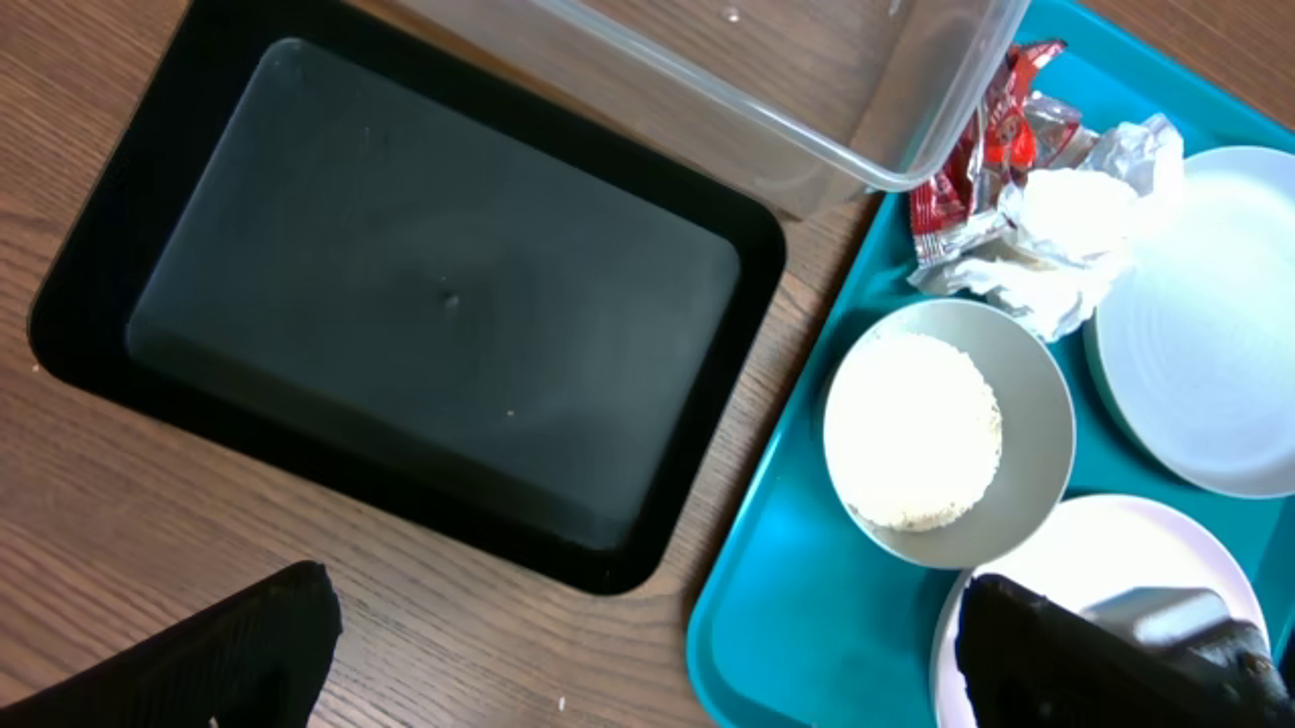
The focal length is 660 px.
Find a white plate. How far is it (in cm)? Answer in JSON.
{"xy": [1188, 334], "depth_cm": 35.8}
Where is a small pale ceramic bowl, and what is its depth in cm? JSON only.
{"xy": [960, 322], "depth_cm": 31.3}
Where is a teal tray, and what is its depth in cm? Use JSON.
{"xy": [816, 613], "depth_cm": 32.9}
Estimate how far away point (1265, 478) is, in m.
0.355
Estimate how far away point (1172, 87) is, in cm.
35.5
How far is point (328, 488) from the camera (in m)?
0.304
